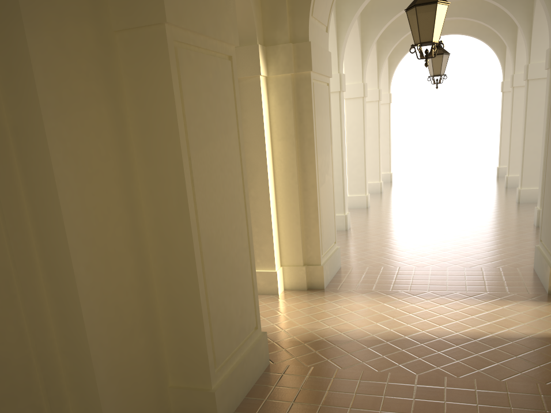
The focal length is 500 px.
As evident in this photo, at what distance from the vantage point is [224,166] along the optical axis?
5.08m

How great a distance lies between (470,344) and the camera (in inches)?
240

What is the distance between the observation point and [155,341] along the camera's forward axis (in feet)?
14.8

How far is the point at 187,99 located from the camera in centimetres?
442

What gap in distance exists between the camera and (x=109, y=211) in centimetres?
404

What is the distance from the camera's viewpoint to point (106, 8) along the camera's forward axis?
421cm

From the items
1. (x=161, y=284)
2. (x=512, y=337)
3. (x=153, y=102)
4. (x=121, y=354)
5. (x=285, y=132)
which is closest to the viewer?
(x=121, y=354)

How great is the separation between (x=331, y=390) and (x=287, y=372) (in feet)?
2.22

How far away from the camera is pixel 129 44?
427cm

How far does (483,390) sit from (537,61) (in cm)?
1312

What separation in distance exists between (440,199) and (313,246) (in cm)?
1057

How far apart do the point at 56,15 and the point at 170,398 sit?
333cm

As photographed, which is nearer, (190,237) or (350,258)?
(190,237)

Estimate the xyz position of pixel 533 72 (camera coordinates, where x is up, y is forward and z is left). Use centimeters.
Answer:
(378, 1541, -741)

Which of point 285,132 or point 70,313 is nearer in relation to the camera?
point 70,313

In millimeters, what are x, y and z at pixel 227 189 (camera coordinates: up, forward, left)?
(167, 5139, 476)

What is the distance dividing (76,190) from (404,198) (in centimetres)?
1648

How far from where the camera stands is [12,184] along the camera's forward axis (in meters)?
3.53

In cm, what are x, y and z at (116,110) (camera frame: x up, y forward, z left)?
(76, 423, 128)

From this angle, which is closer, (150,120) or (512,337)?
(150,120)

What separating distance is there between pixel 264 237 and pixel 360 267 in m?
2.45

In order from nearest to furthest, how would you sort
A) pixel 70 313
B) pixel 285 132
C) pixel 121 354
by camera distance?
1. pixel 70 313
2. pixel 121 354
3. pixel 285 132

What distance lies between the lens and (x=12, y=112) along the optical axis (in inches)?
138
